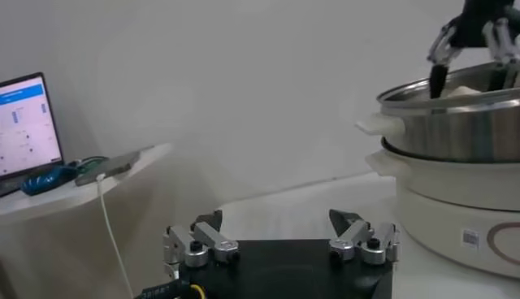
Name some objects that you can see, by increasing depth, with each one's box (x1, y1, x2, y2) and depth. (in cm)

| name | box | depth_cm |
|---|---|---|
| stainless steel steamer basket | [358, 63, 520, 163] | 26.2 |
| white electric steamer pot | [357, 63, 520, 278] | 29.0 |
| blue computer mouse | [21, 164, 78, 196] | 44.9 |
| laptop | [0, 72, 63, 197] | 67.4 |

